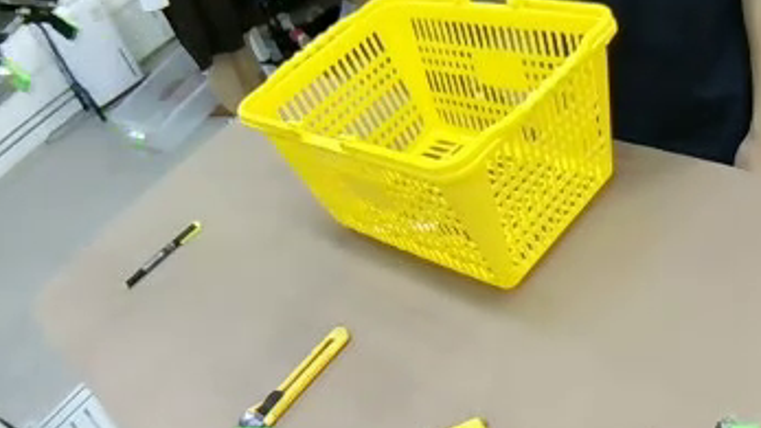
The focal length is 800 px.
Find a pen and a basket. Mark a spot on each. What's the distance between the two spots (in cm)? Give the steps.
Pen: pixel (191, 229), depth ≈ 104.4 cm
Basket: pixel (439, 119), depth ≈ 99.7 cm
Gap in the image plane ≈ 37.4 cm
Depth gap = 104.4 - 99.7 = 4.7 cm
Total distance = √(gap in the image plane² + depth gap²) = √(37.4² + 4.7²) = 37.7 cm
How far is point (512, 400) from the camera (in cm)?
66.7
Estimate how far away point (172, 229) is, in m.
1.064
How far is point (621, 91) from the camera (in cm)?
95.8
